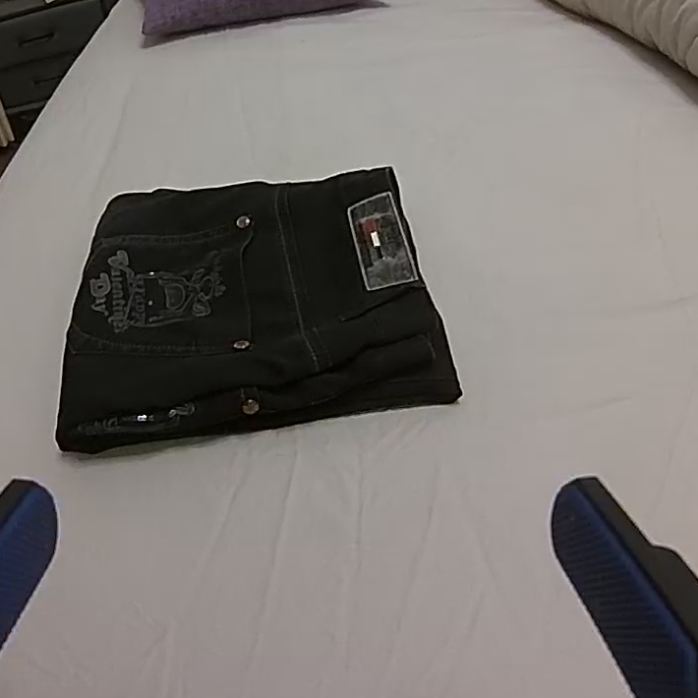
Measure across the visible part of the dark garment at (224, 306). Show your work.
True size: about 27.9 cm
Endpoints: (69, 328), (422, 280)
Apparent size = sqrt((422 - 69)^2 + (328 - 280)^2) = 356 px
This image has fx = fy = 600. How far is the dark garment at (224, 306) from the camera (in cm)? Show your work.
Distance from the camera = focal length * true size / apparent size = 600 * 27.9 / 356 = 47.0 cm
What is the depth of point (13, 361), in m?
0.48
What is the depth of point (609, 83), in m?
0.78
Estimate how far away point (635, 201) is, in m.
0.57
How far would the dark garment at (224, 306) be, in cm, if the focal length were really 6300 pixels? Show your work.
Distance from the camera = focal length * true size / apparent size = 6300 * 27.9 / 356 = 493.7 cm
